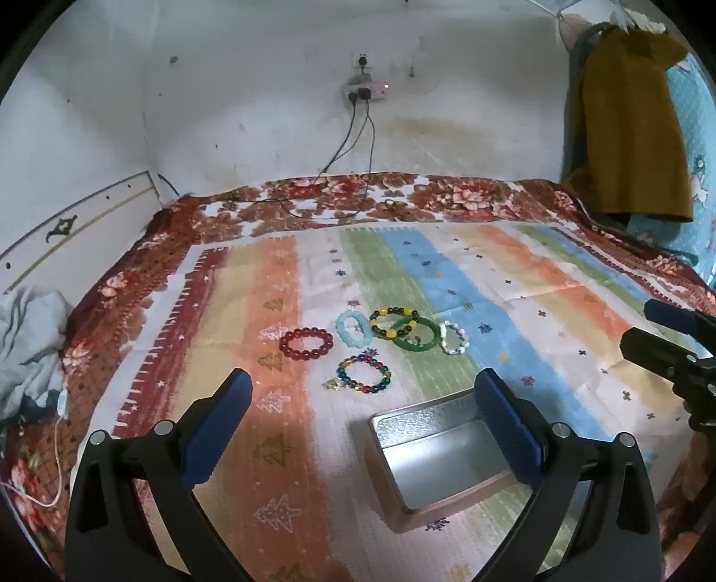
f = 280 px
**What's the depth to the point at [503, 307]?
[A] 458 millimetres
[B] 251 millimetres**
A

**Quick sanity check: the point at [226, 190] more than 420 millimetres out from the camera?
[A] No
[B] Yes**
B

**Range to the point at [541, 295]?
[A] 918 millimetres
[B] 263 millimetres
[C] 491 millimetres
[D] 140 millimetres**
C

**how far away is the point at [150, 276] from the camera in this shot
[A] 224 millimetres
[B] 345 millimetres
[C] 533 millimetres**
C

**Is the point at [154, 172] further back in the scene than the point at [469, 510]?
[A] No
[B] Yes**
B

